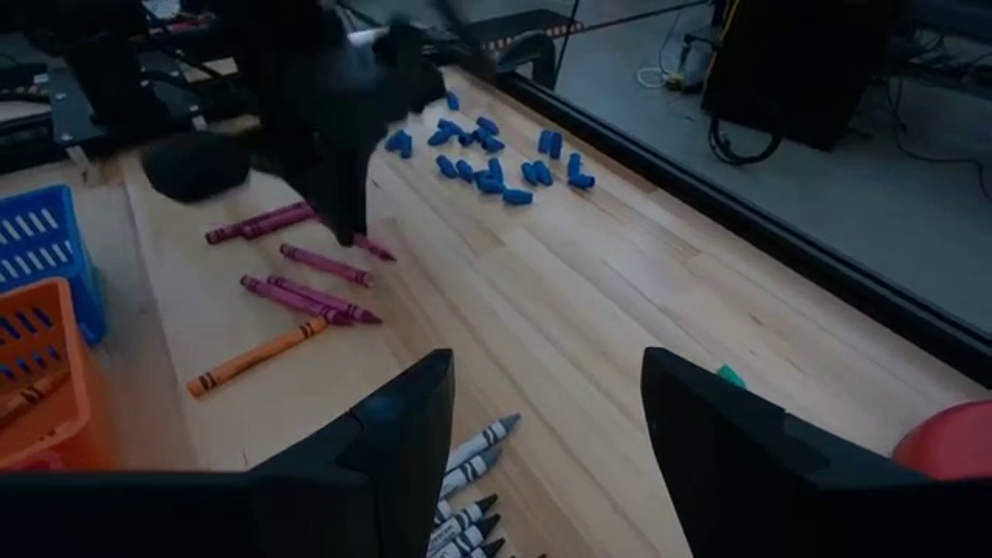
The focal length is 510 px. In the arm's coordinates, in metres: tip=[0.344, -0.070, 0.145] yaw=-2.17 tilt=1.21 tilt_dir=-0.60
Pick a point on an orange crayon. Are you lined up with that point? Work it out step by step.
Orange crayon: at (228, 371)
Going straight down, the gripper lands: below the picture
Offset right in the picture ≈ -0.172 m
Offset up in the picture ≈ 0.115 m
Picture right, in the arm's axes = (cos(yaw), sin(yaw)) = (cos(-2.17), sin(-2.17)) = (-0.564, -0.826)
Picture up, in the arm's axes = (-sin(yaw), cos(yaw)) = (0.826, -0.564)
Move = offset right × picture right + offset up × picture up = -0.172 × (-0.564, -0.826) + 0.115 × (0.826, -0.564) = (0.192, 0.077) m
New position = tip + move = (0.344, -0.070) + (0.192, 0.077) = (0.536, 0.007) m
Distance to move = √(0.192² + 0.077²) = 0.207 m
Lined up (within 0.02 m)? 0.207 ≥ 0.02, so no
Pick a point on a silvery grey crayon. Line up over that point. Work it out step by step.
Silvery grey crayon: at (498, 431)
Going straight down, the gripper lands: below the picture
Offset right in the picture ≈ -0.014 m
Offset up in the picture ≈ 0.078 m
Picture right, in the arm's axes = (cos(yaw), sin(yaw)) = (cos(-2.17), sin(-2.17)) = (-0.564, -0.826)
Picture up, in the arm's axes = (-sin(yaw), cos(yaw)) = (0.826, -0.564)
Move = offset right × picture right + offset up × picture up = -0.014 × (-0.564, -0.826) + 0.078 × (0.826, -0.564) = (0.072, -0.032) m
New position = tip + move = (0.344, -0.070) + (0.072, -0.032) = (0.416, -0.102) m
Distance to move = √(0.072² + (-0.032)²) = 0.079 m
Lined up before moving (within 0.02 m)? 0.079 ≥ 0.02, so no
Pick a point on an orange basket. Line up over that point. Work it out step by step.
Orange basket: at (59, 434)
Going straight down, the gripper lands: below the picture
Offset right in the picture ≈ -0.194 m
Offset up in the picture ≈ 0.042 m
Picture right, in the arm's axes = (cos(yaw), sin(yaw)) = (cos(-2.17), sin(-2.17)) = (-0.564, -0.826)
Picture up, in the arm's axes = (-sin(yaw), cos(yaw)) = (0.826, -0.564)
Move = offset right × picture right + offset up × picture up = -0.194 × (-0.564, -0.826) + 0.042 × (0.826, -0.564) = (0.144, 0.137) m
New position = tip + move = (0.344, -0.070) + (0.144, 0.137) = (0.488, 0.067) m
Distance to move = √(0.144² + 0.137²) = 0.199 m
Lined up before moving (within 0.02 m)? 0.199 ≥ 0.02, so no
